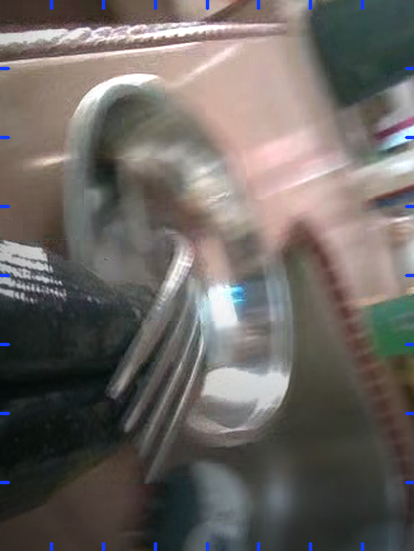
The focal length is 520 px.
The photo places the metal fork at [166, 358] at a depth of 8.5 centimeters.
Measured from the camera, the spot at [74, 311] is 6.5 centimeters away.
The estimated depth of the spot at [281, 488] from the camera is 54.3 centimeters.
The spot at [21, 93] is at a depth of 18.7 centimeters.
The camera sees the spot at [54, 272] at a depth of 6.4 centimeters.
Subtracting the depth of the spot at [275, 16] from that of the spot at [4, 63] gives -43.2 centimeters.
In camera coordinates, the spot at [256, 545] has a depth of 49.3 centimeters.
